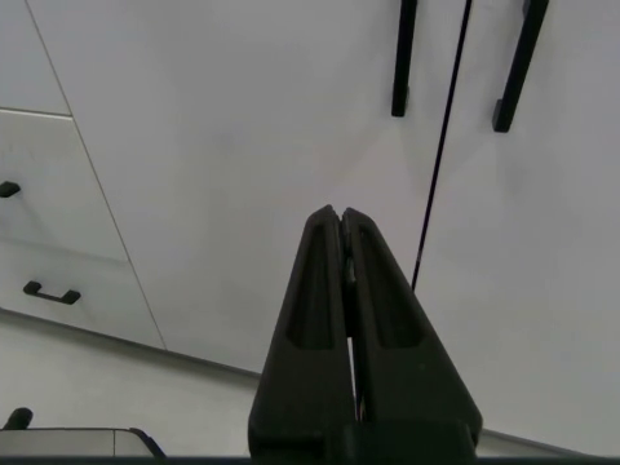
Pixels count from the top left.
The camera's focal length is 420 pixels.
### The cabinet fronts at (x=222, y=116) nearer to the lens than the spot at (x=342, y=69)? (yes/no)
no

